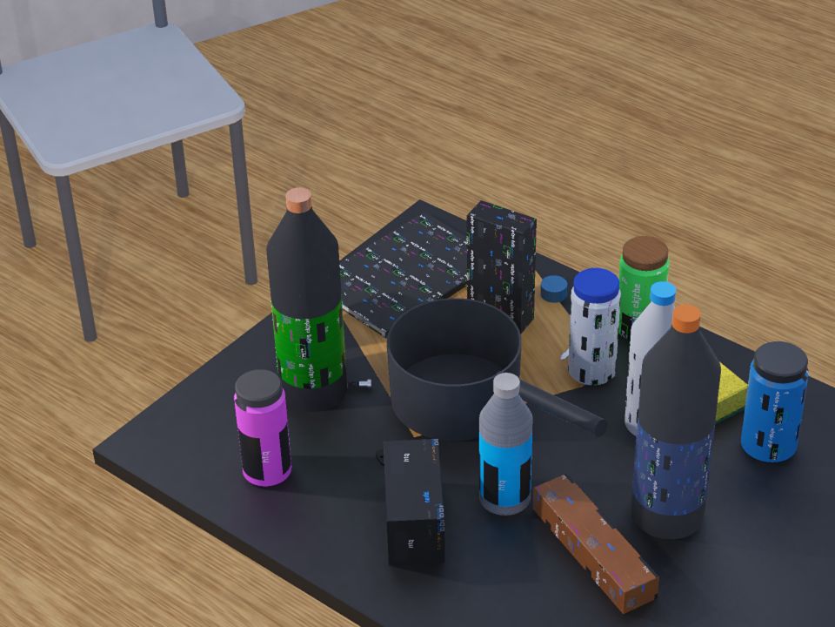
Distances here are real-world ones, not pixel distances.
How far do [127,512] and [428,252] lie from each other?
1.18 m

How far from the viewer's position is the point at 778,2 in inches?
192.38

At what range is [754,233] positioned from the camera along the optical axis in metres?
4.10

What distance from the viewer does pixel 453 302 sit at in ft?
7.67

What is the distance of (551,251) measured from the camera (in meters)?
4.07

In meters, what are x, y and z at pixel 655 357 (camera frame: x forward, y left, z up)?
(1.998, -0.263, -0.049)

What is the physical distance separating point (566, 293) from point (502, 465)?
430 mm

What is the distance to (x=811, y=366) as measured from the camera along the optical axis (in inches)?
147.70

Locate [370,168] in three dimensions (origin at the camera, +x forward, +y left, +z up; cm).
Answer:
(433.0, 11.4, 34.7)

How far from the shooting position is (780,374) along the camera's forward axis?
2.13m

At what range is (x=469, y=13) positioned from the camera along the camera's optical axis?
15.994 ft

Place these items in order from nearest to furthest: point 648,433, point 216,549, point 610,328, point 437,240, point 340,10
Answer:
1. point 648,433
2. point 610,328
3. point 437,240
4. point 216,549
5. point 340,10

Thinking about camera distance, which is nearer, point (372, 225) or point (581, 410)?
point (581, 410)

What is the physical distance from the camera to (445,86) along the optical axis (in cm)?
459.9

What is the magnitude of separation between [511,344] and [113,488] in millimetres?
1431

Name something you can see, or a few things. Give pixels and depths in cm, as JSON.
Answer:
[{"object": "bottle", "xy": [675, 429], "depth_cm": 202.0}, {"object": "jar", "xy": [263, 428], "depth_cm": 214.4}]

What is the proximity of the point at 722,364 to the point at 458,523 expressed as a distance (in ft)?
1.36

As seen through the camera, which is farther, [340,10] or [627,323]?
[340,10]
